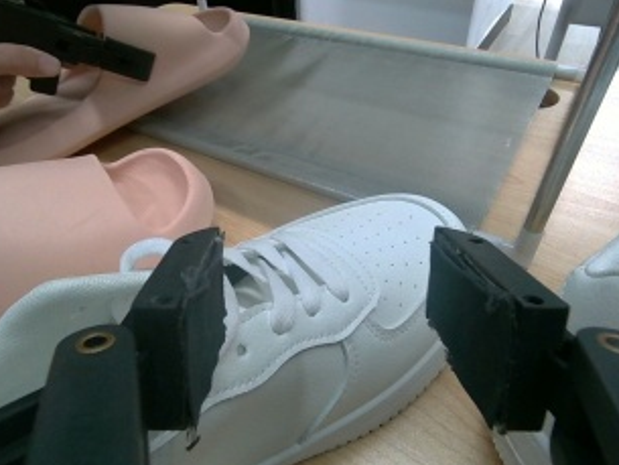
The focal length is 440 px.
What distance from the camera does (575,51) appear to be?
1.724 m

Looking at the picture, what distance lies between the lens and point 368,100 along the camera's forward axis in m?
0.405

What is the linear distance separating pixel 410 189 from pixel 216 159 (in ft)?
0.510

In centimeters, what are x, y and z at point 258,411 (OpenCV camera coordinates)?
(-1.6, 5.5, 13.6)

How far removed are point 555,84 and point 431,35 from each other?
1434 mm

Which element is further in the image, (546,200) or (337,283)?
(546,200)

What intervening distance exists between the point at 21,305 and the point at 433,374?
0.165m

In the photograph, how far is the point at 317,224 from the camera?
0.207 meters

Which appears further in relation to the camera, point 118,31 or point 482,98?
point 482,98

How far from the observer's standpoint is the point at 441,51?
46.1cm

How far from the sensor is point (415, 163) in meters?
0.334

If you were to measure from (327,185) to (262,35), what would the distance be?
0.305 metres

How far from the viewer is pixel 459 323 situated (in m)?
0.090

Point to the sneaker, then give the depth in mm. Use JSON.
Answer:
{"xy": [348, 244], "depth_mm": 189}

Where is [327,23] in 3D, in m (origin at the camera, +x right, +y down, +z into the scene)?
(0.075, -0.873, 1.845)

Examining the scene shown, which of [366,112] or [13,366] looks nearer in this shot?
[13,366]

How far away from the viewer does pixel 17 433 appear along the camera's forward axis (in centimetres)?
6.3

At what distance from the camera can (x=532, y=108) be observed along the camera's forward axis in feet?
1.247
